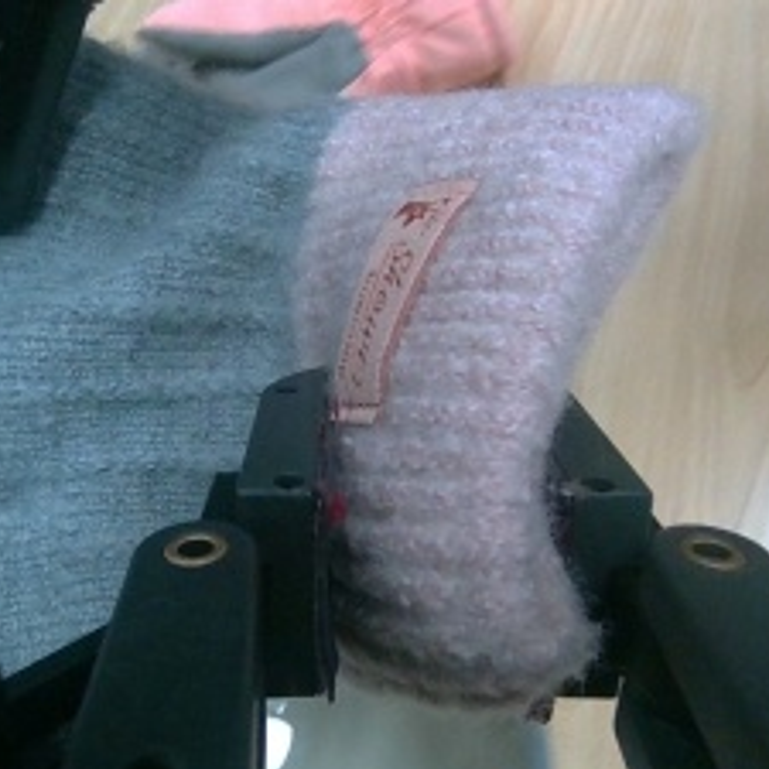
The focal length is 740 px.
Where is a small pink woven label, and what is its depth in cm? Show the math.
Position in the image: (401, 292)
Endpoints: (337, 423), (439, 183)
Span in the image = √((439 − 337)² + (423 − 183)²) = 261 px
Physical span ≈ 3.4 cm
Depth = focal length × physical span / span in the image = 740 × 3.4 / 261 = 9.6 cm
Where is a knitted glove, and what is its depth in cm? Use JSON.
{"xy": [11, 411], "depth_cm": 10.9}
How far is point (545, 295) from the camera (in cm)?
8.1
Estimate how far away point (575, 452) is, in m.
0.082
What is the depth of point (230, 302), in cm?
12.3
